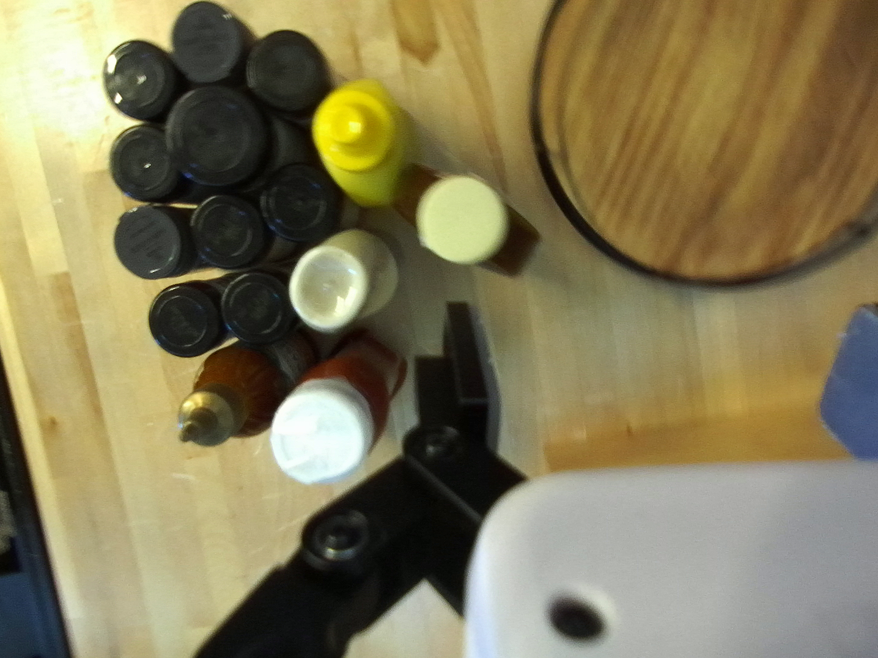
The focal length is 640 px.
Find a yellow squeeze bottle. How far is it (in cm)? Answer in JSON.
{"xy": [359, 118], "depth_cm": 30.7}
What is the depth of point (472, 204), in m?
0.260
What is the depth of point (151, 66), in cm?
35.9
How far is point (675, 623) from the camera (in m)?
0.068
